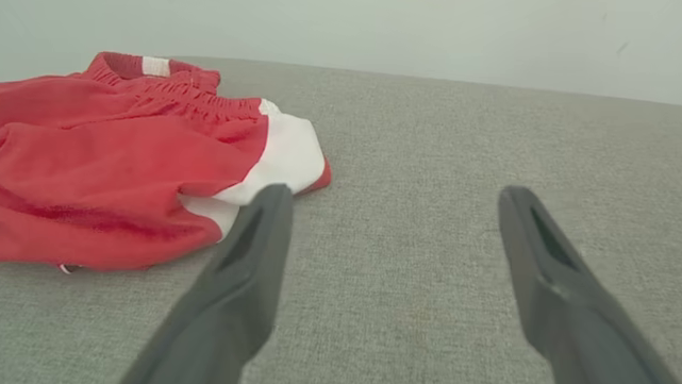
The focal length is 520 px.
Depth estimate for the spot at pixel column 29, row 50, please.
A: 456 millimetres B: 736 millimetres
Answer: B
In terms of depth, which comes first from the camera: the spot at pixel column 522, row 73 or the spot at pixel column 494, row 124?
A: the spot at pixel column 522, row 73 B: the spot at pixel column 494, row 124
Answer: B
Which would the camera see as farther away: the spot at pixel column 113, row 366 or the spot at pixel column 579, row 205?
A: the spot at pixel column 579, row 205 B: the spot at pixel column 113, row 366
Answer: A
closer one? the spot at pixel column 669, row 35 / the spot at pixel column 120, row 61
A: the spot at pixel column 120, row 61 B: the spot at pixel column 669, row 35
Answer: A
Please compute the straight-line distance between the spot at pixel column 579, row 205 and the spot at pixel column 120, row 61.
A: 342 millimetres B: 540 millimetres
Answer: A
